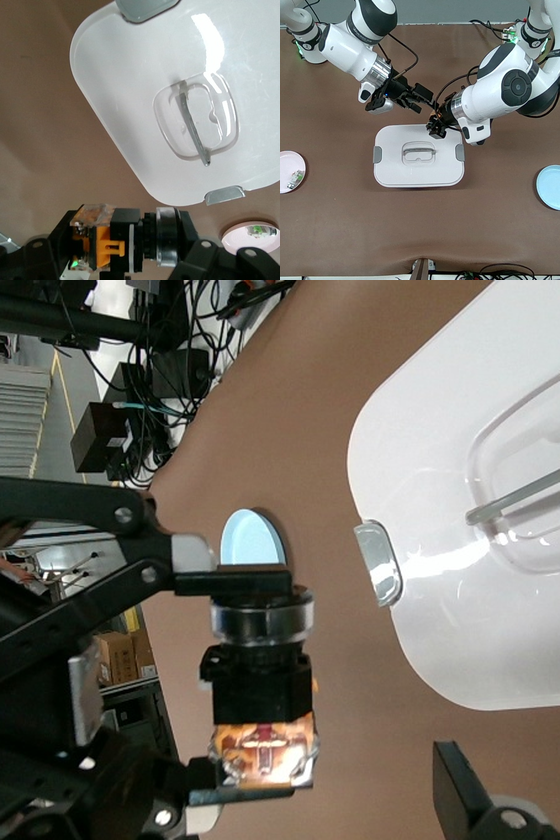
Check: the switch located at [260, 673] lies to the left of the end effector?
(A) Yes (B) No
(A)
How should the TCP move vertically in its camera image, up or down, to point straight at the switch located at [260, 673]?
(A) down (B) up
(B)
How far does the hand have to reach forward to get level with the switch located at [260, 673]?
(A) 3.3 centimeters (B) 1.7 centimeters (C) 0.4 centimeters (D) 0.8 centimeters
(A)
